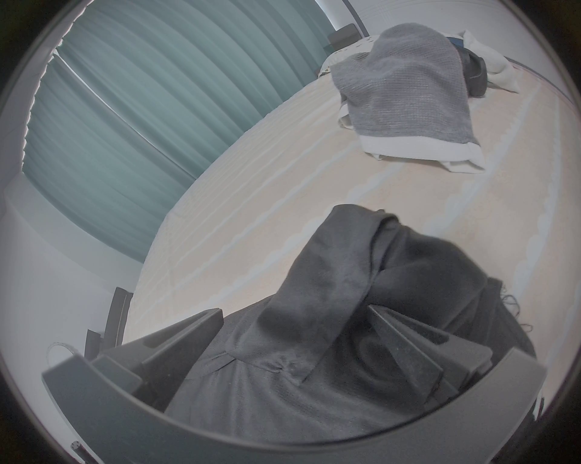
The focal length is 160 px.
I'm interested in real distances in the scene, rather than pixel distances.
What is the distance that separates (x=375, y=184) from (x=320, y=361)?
161 millimetres

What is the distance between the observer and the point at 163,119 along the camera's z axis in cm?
82.9

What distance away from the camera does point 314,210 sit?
0.17 metres

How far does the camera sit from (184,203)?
30.62 inches

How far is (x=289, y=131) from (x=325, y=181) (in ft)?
0.90

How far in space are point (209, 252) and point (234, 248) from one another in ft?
0.26

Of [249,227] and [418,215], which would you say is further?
[249,227]

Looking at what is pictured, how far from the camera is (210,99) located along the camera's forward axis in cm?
85.8

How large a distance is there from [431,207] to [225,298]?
238 millimetres

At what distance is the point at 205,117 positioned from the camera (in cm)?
93.6

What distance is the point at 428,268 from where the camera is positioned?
0.230 feet

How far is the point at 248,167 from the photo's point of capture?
39.1 cm

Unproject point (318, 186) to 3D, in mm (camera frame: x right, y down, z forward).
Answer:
(35, -56, 191)

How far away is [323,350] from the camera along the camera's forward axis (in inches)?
3.40

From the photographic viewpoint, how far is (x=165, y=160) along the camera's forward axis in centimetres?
104.3

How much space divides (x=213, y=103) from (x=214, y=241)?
1.22 meters

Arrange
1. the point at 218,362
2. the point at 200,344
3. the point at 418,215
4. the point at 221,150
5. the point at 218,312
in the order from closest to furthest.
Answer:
1. the point at 200,344
2. the point at 218,312
3. the point at 418,215
4. the point at 218,362
5. the point at 221,150

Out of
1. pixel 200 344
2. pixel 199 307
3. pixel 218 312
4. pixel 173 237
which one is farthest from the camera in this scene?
pixel 173 237

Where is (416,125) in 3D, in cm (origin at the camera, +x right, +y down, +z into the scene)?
(12.2, -10.4, 10.8)

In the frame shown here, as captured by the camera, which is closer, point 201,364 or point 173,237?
point 201,364

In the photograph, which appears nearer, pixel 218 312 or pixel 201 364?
pixel 218 312

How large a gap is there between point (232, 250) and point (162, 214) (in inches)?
67.60

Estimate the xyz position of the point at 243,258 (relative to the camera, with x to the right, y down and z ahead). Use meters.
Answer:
(-0.062, 0.036, 0.202)
